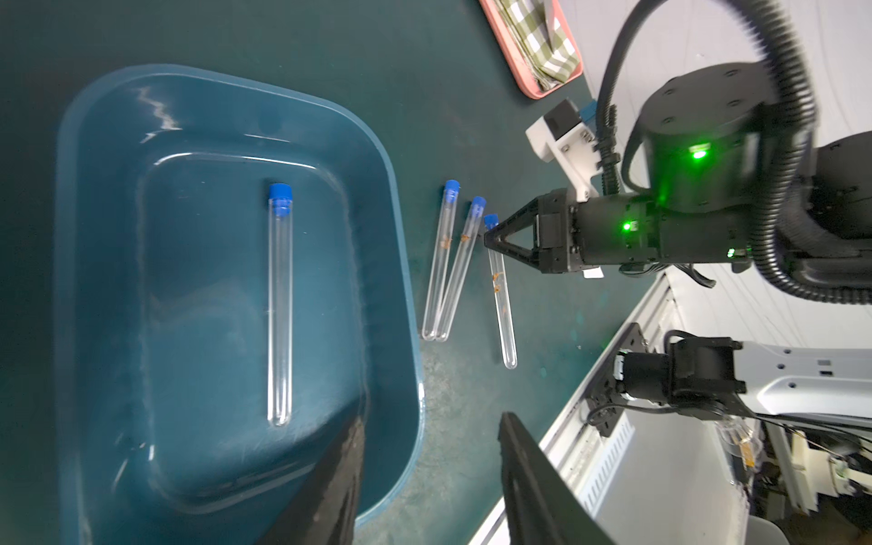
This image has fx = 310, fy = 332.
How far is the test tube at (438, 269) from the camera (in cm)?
30.4
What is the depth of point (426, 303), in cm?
29.7
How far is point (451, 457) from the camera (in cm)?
28.4
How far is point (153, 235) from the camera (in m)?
0.186
